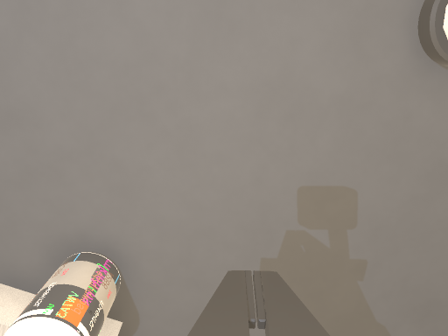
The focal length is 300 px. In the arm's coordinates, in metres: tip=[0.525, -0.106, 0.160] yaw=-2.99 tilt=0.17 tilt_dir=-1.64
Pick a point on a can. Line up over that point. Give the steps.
Can: pixel (72, 299)
Where the gripper would land: (227, 140)
Error right in the picture ≈ -0.147 m
Error up in the picture ≈ -0.137 m
Picture right, in the arm's axes = (cos(yaw), sin(yaw)) = (cos(-2.99), sin(-2.99)) = (-0.989, -0.151)
Picture up, in the arm's axes = (-sin(yaw), cos(yaw)) = (0.151, -0.989)
Move = error right · picture right + error up · picture up = -0.147 · (-0.989, -0.151) + (-0.137) · (0.151, -0.989) = (0.125, 0.158) m
Target = tip + move = (0.525, -0.106) + (0.125, 0.158) = (0.650, 0.052) m
Distance to move = √(0.125² + 0.158²) = 0.201 m
Lined up to begin with (within 0.02 m)? 0.201 ≥ 0.02, so no
